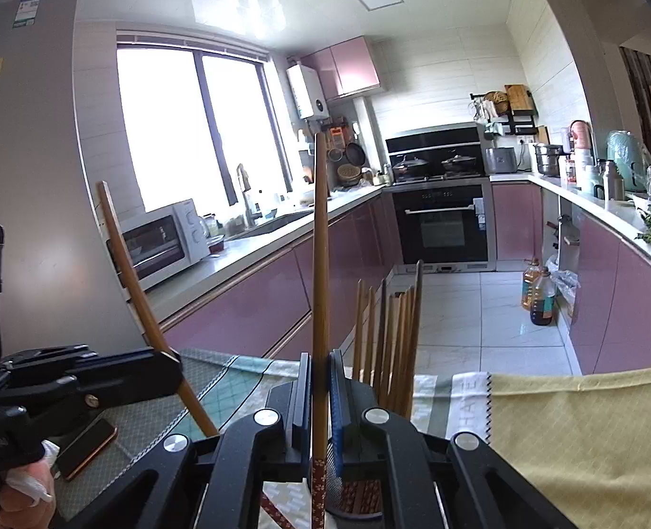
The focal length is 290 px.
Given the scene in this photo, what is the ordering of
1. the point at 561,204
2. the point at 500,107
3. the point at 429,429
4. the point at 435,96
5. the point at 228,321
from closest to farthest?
the point at 429,429
the point at 228,321
the point at 561,204
the point at 500,107
the point at 435,96

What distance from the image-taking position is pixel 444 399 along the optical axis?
315 millimetres

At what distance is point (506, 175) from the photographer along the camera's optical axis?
1.910 meters

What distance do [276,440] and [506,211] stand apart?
2.409 meters

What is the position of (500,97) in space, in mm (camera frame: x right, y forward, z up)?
(1581, 1973, 1548)

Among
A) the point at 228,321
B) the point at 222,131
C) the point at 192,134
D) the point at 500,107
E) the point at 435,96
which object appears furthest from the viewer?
the point at 435,96

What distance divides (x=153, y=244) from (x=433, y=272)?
2178 mm

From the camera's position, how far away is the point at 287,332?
1.174 m

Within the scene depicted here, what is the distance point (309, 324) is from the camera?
1.301m

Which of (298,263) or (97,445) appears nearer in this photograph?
(97,445)

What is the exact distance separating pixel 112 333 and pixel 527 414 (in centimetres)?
72.5

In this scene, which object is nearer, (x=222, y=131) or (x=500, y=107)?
(x=222, y=131)

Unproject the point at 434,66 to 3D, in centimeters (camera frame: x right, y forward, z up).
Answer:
(104.0, 216.9, 190.9)

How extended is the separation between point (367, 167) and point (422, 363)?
2.059 m

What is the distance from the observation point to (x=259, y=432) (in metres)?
0.069

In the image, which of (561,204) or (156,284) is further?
(561,204)

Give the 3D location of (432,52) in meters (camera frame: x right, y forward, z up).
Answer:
(1.022, 2.109, 2.050)

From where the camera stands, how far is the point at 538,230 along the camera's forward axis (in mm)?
1816

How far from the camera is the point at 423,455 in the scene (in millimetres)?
59

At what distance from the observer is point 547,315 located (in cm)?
134.3

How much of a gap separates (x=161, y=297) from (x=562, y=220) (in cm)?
190.4

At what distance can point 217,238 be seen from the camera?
124.4 cm

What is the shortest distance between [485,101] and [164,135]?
2.575 meters
